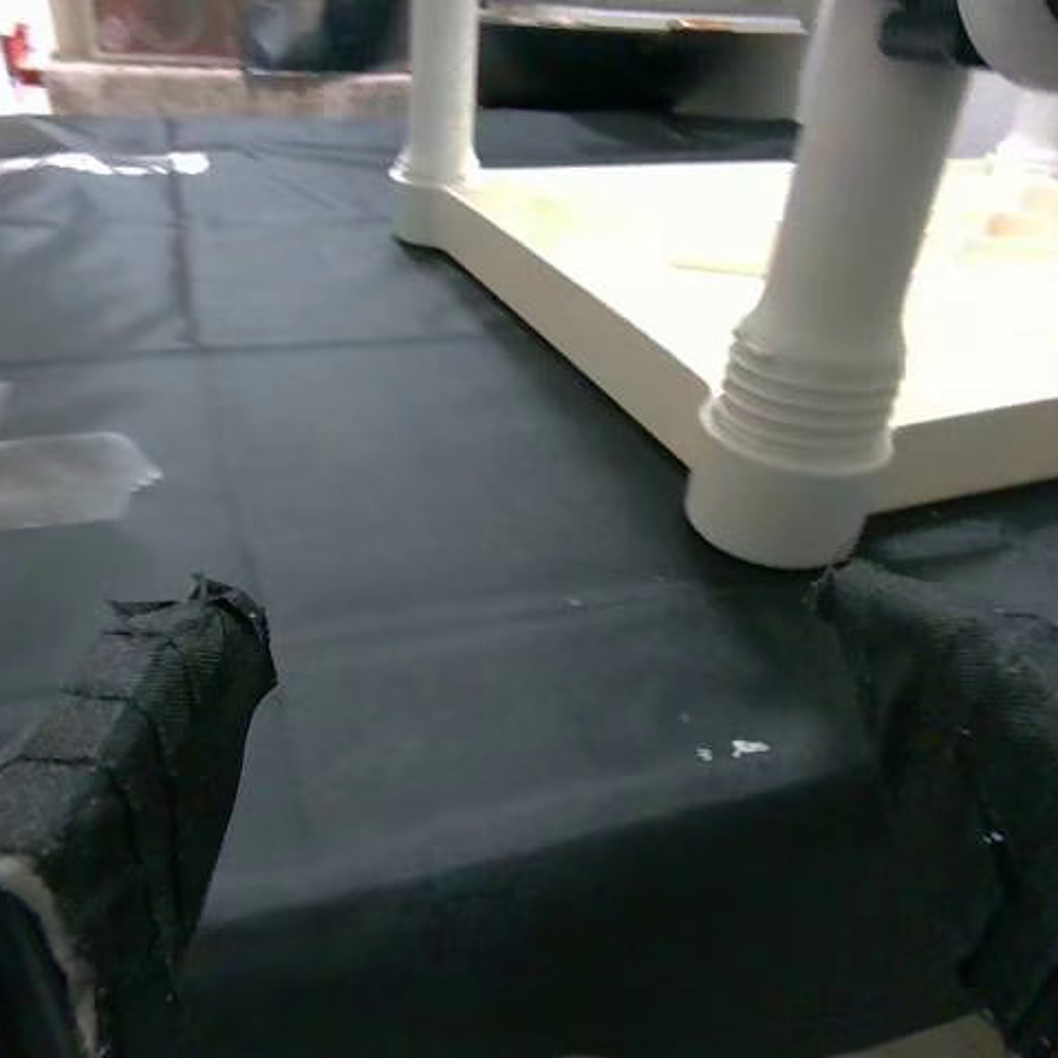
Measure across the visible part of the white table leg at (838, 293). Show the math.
True size ≈ 13.3 cm
Edge pixels: (758, 560), (908, 62)
Size in the image = √((908 - 758)² + (560 - 62)²) = 520 px
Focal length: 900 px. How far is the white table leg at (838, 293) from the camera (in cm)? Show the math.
Depth = focal length · true size / size in the image = 900 · 13.3 / 520 = 23.0 cm
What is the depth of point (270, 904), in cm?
17.0
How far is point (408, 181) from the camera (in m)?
0.51
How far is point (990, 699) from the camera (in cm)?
7.4
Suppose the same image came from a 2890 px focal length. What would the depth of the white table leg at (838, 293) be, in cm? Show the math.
Depth = focal length · true size / size in the image = 2890 · 13.3 / 520 = 73.9 cm
